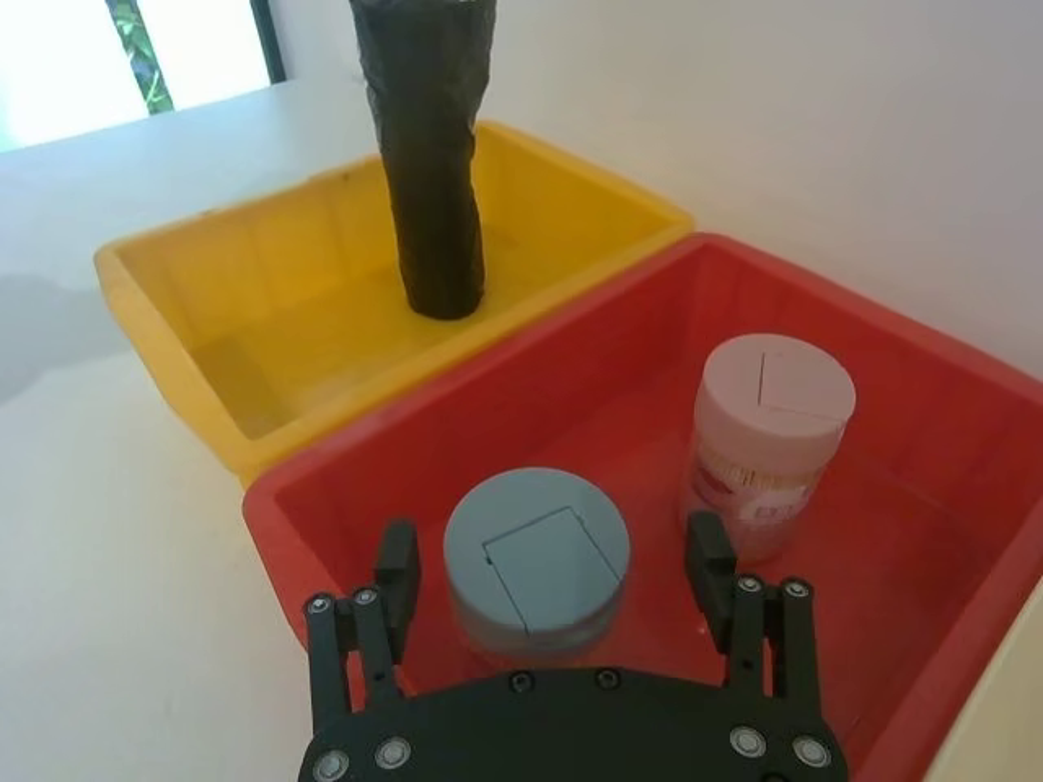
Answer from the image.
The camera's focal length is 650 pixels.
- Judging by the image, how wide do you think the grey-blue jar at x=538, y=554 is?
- 4.8 centimeters
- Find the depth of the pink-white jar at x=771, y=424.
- 20.4 centimeters
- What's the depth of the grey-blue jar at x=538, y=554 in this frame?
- 16.9 centimeters
